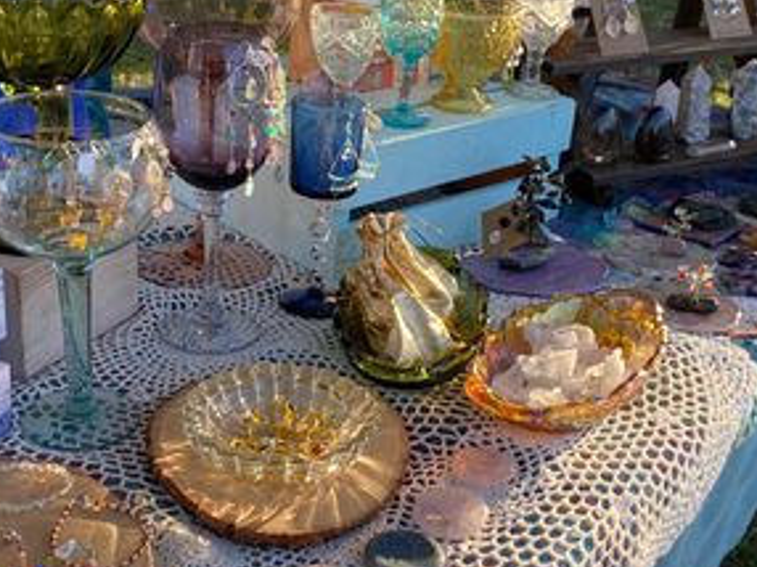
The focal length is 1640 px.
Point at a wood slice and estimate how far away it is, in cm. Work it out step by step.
Location: (279, 499)
Edges: (157, 472), (393, 494)
Apparent size = √((393 − 157)² + (494 − 472)²) = 237 px
Real size ≈ 21.1 cm
Depth = focal length × real size ÷ apparent size = 1640 × 21.1 ÷ 237 = 146.0 cm
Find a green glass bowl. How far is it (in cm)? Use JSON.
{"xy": [27, 11], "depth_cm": 151.9}
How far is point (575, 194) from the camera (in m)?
2.235
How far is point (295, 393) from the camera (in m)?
1.571
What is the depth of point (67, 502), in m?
1.409
